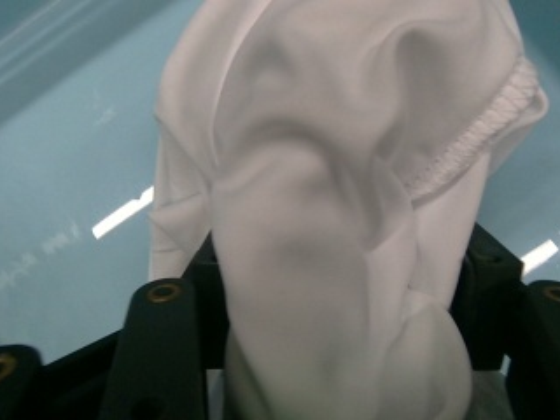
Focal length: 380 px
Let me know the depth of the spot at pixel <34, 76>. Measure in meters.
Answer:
About 0.142 m.
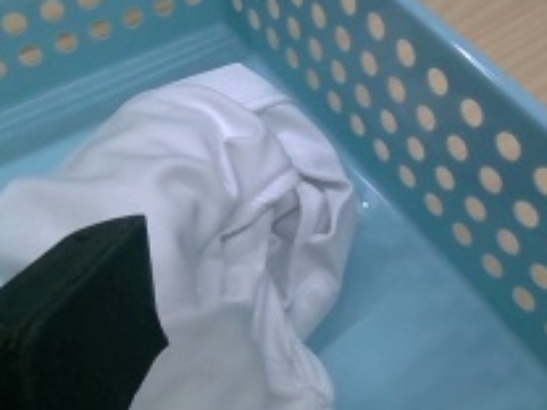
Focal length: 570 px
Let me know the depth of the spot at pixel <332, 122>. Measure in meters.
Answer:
About 0.239 m.
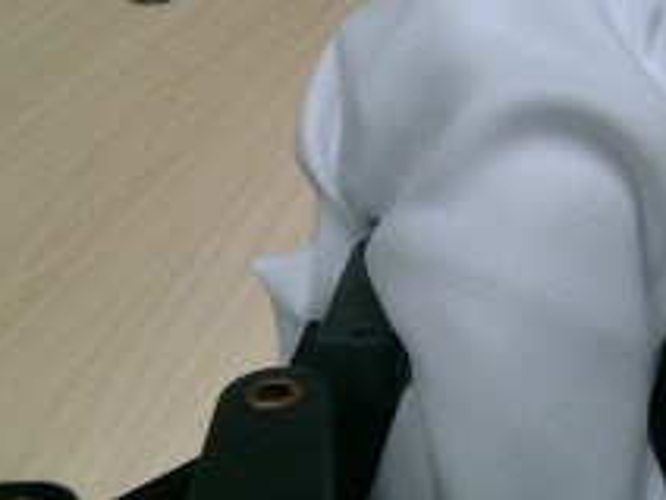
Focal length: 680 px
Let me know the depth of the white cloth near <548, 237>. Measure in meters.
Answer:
About 0.068 m.
